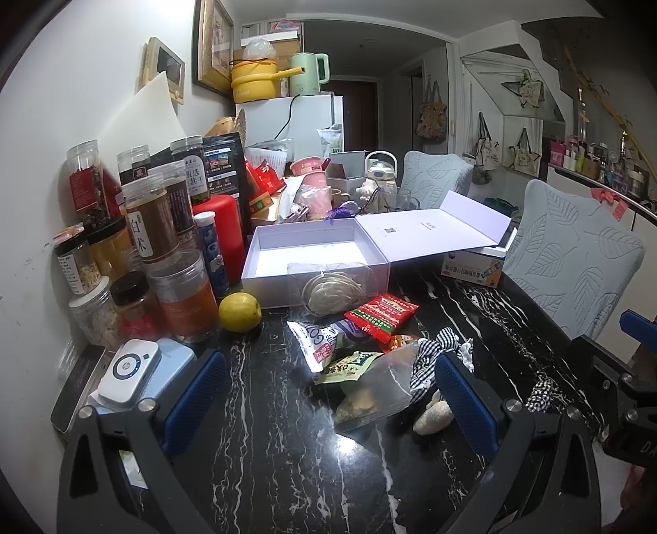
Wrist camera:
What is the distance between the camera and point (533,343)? 10.9 in
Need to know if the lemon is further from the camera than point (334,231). nope
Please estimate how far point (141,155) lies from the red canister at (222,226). 7.5 in
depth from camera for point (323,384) 9.7 in
